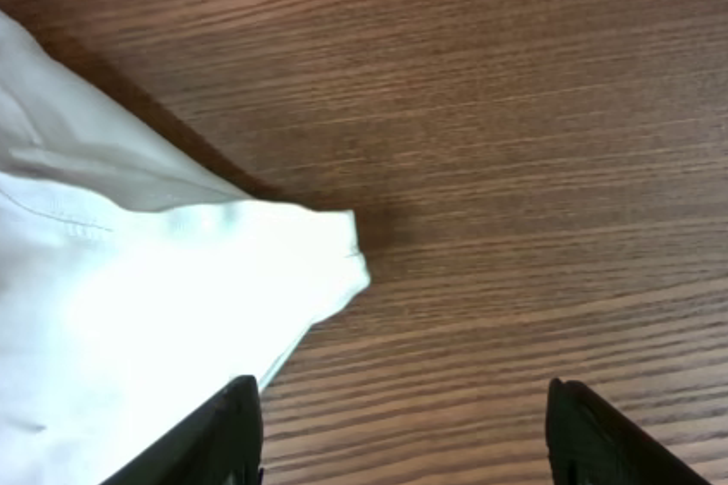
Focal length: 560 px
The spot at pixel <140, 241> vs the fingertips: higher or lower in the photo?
In the photo, the spot at pixel <140, 241> appears higher than the fingertips.
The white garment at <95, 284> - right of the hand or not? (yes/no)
no
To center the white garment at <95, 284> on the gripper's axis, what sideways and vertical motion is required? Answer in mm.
You'd move 105 mm to the left and 29 mm down.
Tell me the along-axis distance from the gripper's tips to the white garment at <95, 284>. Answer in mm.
80 mm ahead.
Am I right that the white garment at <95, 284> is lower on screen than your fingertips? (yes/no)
No.
